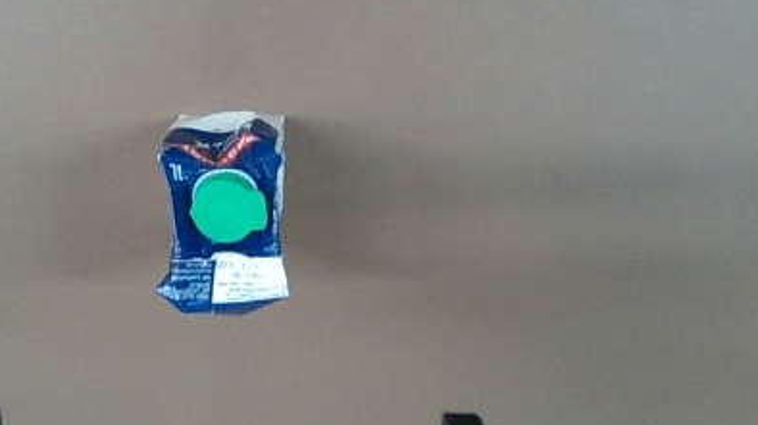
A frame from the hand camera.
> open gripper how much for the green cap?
3.4 cm
